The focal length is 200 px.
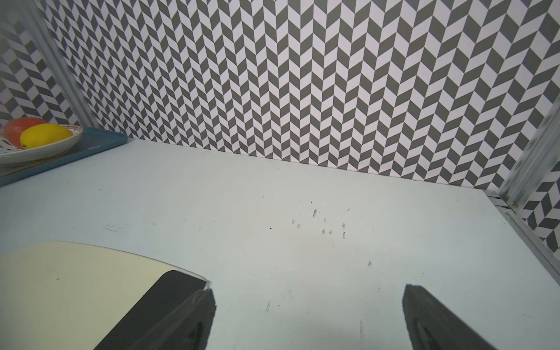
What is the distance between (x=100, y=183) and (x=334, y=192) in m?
0.471

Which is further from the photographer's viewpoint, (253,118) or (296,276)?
(253,118)

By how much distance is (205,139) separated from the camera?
0.545 metres

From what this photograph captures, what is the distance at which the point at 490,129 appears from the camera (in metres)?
0.357

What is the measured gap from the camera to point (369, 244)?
28.2 cm

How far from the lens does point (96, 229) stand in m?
0.296

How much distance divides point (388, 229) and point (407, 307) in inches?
9.62

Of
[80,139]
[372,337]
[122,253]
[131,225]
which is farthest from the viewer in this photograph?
[80,139]

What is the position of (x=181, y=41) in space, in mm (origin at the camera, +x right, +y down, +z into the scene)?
(-236, -289, 443)

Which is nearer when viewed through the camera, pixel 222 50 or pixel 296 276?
pixel 296 276

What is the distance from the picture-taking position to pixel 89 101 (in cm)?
61.2

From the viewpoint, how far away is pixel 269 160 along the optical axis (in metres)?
0.484

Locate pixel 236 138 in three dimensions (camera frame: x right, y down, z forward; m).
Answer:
(-0.128, -0.100, 0.516)

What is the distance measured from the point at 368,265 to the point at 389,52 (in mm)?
339

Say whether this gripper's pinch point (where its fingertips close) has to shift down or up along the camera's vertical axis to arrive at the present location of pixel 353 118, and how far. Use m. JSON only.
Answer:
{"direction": "up", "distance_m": 0.170}

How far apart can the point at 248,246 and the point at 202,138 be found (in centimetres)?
37.8

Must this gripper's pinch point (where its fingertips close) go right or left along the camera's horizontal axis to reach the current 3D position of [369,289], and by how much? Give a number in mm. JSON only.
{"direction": "right", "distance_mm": 91}

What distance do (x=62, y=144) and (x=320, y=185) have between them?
629 millimetres

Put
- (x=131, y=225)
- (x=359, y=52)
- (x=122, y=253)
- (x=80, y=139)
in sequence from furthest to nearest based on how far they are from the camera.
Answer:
1. (x=80, y=139)
2. (x=359, y=52)
3. (x=131, y=225)
4. (x=122, y=253)

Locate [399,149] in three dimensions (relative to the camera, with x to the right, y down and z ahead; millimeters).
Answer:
(242, -58, 419)

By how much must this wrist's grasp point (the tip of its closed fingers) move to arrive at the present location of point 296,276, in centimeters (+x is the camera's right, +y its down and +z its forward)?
(0.8, 5.9, 14.4)

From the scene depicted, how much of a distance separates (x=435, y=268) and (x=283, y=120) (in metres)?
0.373

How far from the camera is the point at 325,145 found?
0.458 meters

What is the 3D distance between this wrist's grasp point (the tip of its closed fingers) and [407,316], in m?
0.050

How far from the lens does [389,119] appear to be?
0.399 meters

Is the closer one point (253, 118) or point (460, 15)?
point (460, 15)

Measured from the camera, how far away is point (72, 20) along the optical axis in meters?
0.498
